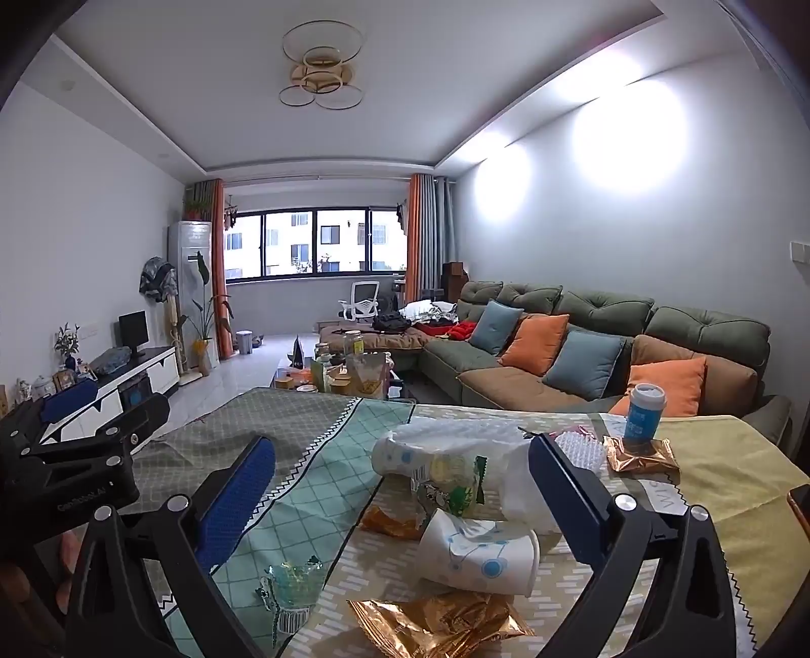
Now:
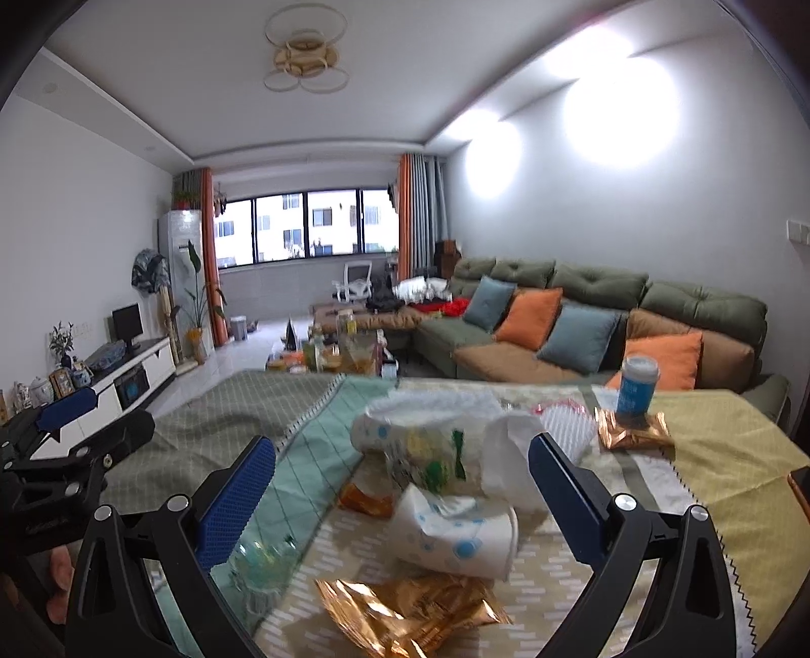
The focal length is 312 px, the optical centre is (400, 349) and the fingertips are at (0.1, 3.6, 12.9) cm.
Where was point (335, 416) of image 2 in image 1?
[352, 438]
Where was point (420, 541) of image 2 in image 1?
[449, 562]
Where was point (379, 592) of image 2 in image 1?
[407, 610]
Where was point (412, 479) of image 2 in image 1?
[436, 503]
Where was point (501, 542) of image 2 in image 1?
[524, 562]
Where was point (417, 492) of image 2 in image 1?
[444, 516]
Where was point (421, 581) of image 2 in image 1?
[446, 599]
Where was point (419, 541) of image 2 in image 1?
[448, 562]
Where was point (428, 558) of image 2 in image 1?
[456, 577]
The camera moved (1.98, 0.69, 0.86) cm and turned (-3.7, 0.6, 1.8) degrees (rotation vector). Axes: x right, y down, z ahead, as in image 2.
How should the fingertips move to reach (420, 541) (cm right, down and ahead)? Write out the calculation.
Same point in image 1: (449, 562)
Lens distortion: too large to triangulate
Depth by eye ≈ 14.9 cm
Right of the camera ≈ 1.1 cm
Down from the camera ≈ 10.7 cm
Offset = (right, down, depth) - fingertips = (1.1, 10.7, 14.9) - (0.1, 3.6, 12.9) = (1.0, 7.1, 2.0) cm
Would closing now pinch that exact spot? no
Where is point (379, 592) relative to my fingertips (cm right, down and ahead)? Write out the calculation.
Same point in image 1: (407, 610)
Lens distortion: too large to triangulate
Depth by eye ≈ 13.8 cm
Right of the camera ≈ -1.2 cm
Down from the camera ≈ 14.0 cm
Offset = (right, down, depth) - fingertips = (-1.2, 14.0, 13.8) - (0.1, 3.6, 12.9) = (-1.3, 10.4, 0.9) cm
Would closing now pinch that exact spot? no
